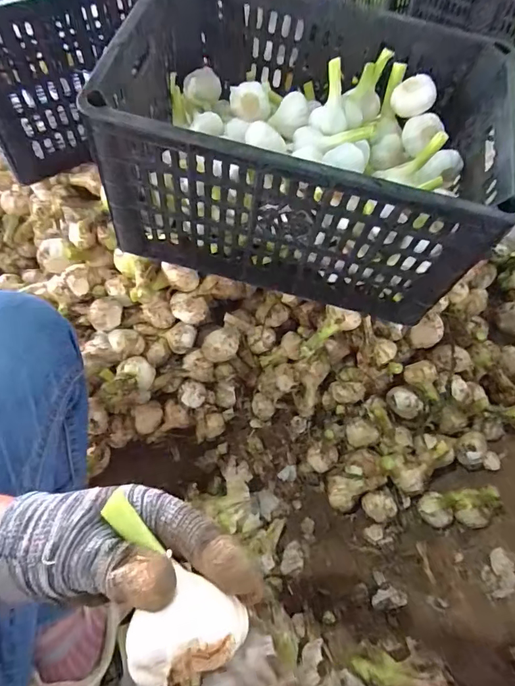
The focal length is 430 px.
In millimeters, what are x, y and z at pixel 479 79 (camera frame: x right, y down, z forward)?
(267, -318, 517)

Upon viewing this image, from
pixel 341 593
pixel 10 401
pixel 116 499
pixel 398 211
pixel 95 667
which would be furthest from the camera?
pixel 341 593

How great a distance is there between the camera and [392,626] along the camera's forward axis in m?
0.593

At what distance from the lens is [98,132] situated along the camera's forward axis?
40.7 centimetres

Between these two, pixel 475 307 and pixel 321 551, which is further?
pixel 475 307

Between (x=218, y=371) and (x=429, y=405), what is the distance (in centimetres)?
33.5

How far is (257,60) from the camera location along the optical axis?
0.573m

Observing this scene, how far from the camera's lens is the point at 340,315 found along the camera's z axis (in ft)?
2.014

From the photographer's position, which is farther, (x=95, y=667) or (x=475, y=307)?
(x=475, y=307)

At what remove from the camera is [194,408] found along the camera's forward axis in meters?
0.698

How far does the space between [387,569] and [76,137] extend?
2.622ft

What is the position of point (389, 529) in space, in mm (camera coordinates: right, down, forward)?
(199, 281, 657)

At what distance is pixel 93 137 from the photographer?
0.414 metres

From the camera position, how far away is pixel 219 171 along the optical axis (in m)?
0.450

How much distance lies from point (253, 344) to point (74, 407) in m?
0.306

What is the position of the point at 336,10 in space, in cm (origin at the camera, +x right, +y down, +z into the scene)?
(9.4, -39.7, 50.8)

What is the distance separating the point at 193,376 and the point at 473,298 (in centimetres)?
49.6

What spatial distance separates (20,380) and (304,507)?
0.459 metres

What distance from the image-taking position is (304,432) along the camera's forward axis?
74.4cm

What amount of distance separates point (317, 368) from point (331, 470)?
165 millimetres

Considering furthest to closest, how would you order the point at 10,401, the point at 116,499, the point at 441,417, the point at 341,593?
the point at 441,417, the point at 341,593, the point at 10,401, the point at 116,499

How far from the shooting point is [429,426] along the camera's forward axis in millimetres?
715

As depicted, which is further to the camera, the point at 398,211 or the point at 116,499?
the point at 398,211
